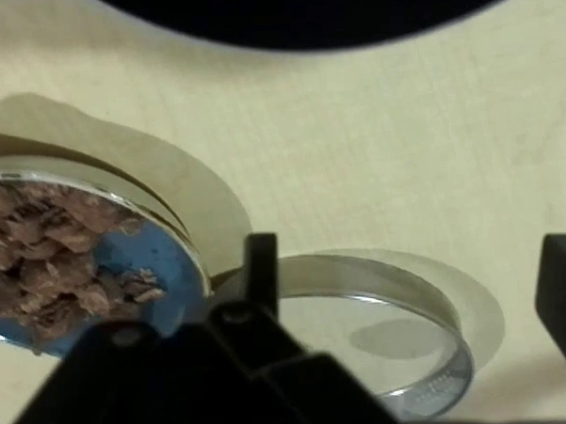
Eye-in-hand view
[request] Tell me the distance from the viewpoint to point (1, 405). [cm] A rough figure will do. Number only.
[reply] 63
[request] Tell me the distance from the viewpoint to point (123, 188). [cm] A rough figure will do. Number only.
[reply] 37
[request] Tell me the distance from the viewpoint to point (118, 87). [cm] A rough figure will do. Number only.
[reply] 34
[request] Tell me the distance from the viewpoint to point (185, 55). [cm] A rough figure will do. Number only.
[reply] 32
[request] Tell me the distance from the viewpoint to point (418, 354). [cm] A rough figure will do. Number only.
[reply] 52
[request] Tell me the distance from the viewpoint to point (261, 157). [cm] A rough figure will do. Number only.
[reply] 37
